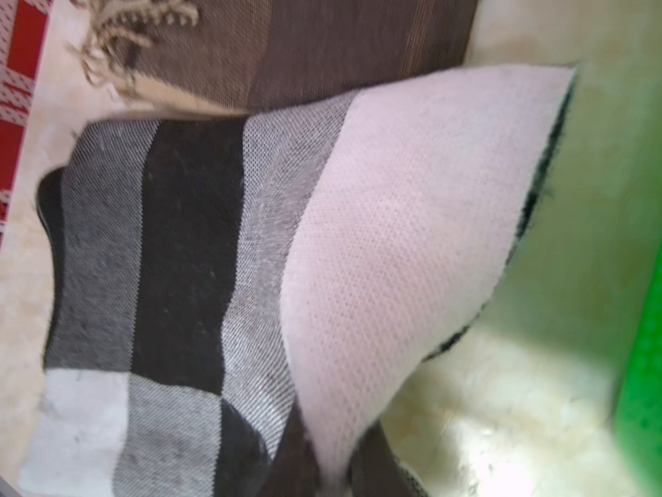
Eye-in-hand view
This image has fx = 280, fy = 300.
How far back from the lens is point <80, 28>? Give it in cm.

24.9 centimeters from the camera.

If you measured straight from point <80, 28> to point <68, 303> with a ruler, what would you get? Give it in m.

Close to 0.234 meters.

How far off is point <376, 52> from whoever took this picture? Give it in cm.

Depth: 14.6 centimeters.

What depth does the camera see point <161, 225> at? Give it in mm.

It's roughly 174 millimeters from the lens.

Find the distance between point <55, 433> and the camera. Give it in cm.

Depth: 19.5 centimeters.

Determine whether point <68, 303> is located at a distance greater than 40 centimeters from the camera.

no

